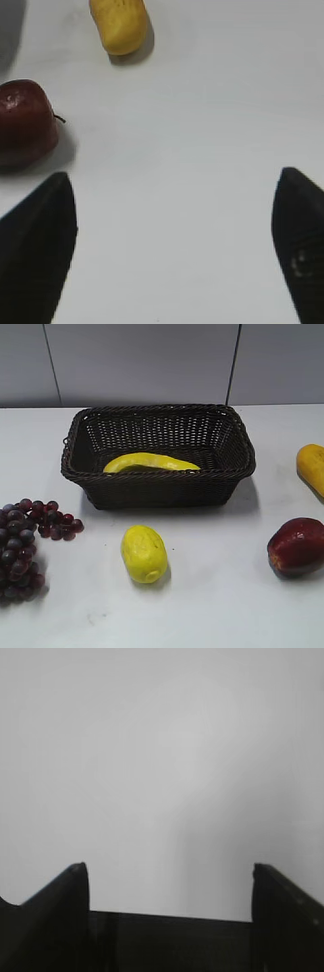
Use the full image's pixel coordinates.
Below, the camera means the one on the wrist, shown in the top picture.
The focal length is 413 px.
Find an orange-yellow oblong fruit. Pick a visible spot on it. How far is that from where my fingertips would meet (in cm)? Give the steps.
Where the fingertips would meet: at (177, 204), depth ≈ 12.1 cm
Orange-yellow oblong fruit: at (118, 12), depth ≈ 44.1 cm
Ahead = object depth − fingertip depth = 44.1 − 12.1 = 32.0 cm
Right of the fingertips ≈ -6.6 cm
Down from the fingertips ≈ -13.8 cm
Total distance = √(ahead² + right² + down²) = √(32.0² + (-6.6)² + (-13.8)²) = 35.5 cm
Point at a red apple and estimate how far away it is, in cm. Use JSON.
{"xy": [5, 125], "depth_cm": 33.4}
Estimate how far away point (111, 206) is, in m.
0.357
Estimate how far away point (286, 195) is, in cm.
11.0
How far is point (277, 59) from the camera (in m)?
0.463
